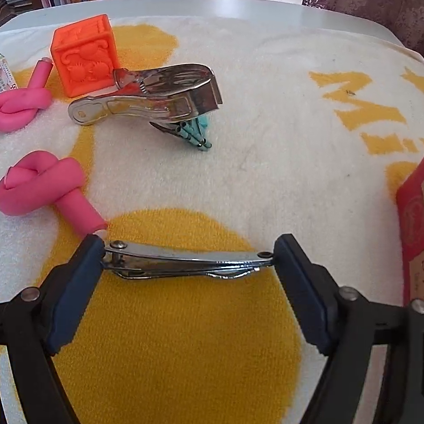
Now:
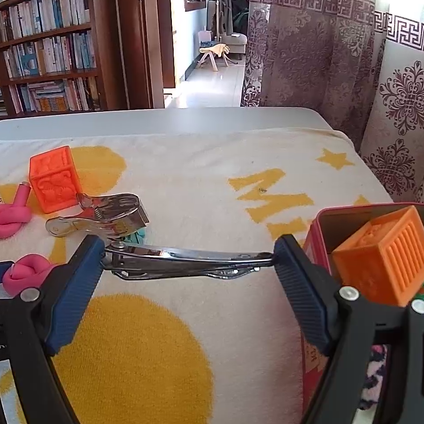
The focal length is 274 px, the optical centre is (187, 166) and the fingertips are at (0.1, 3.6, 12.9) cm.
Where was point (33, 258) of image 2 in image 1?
[38, 157]
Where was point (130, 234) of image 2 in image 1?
[190, 120]
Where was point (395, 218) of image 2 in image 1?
out of view
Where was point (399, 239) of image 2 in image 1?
out of view
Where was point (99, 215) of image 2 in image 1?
[147, 93]
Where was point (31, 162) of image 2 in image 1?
[56, 34]
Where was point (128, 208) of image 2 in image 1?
[192, 82]
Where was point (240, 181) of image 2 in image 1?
[323, 78]
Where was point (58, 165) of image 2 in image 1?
[91, 34]
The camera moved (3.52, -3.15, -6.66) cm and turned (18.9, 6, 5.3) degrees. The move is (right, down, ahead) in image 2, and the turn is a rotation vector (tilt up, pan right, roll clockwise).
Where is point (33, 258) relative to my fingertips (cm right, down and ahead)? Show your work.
Same point in image 1: (38, 157)
Lens distortion: too large to triangulate
Depth by eye ≈ 19.8 cm
Right of the camera ≈ -13.2 cm
Down from the camera ≈ 7.9 cm
From the fingertips = (right, down, depth) - fingertips = (-13.2, 7.9, 19.8) - (0.1, 3.6, 12.9) = (-13.3, 4.3, 6.9) cm
Would closing now pinch that exact spot? no
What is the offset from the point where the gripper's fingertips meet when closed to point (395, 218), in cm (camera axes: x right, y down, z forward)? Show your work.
Same point in image 1: out of view, so can't triangulate
Depth by eye ≈ 15.1 cm
Right of the camera ≈ 14.8 cm
Down from the camera ≈ 3.7 cm
From the fingertips = (right, down, depth) - fingertips = (14.8, 3.7, 15.1) - (0.1, 3.6, 12.9) = (14.7, 0.1, 2.2) cm
Would closing now pinch that exact spot? no
